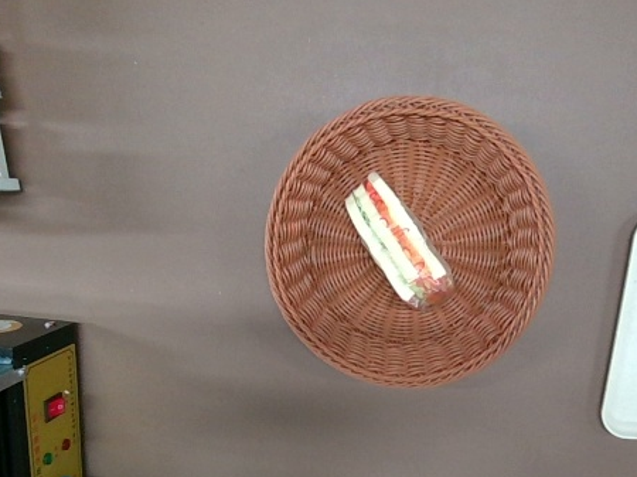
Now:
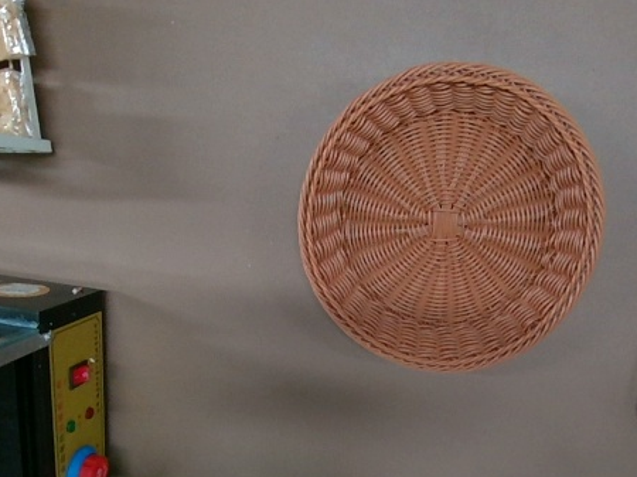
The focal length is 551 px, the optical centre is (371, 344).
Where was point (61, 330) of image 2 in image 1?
[35, 364]
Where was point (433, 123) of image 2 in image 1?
[391, 152]
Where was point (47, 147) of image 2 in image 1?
[15, 186]
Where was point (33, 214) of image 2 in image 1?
[3, 251]
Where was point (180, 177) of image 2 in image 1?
[148, 210]
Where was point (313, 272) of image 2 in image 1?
[281, 297]
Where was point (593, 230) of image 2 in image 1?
[545, 247]
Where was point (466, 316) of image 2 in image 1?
[431, 333]
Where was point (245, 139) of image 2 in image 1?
[211, 172]
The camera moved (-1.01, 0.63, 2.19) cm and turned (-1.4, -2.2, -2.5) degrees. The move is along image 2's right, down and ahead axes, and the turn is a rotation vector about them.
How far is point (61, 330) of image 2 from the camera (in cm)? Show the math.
Same point in image 1: (35, 364)
Lens distortion: small
Corrected for the turn = (35, 364) rotated by (1.4, 2.2, 2.5) degrees = (63, 336)
Disparity in y = 336 - 330 = 6 px, too small to triangulate
Depth ≈ 55.7 cm
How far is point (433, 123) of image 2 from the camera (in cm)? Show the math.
Same point in image 1: (391, 152)
Lens distortion: small
Corrected for the turn = (391, 152) rotated by (1.4, 2.2, 2.5) degrees = (421, 138)
Disparity in y = 138 - 123 = 15 px
Pixels from centre = 138 - 344 = -206 px
Depth = (focal length · move down - pixels from centre · move ahead) / disparity = (551 · 0.63 - (-206) · 2.19) / 15 = (347.13 - (-451.14)) / 15 = 798.27 / 15 = 53.2 cm
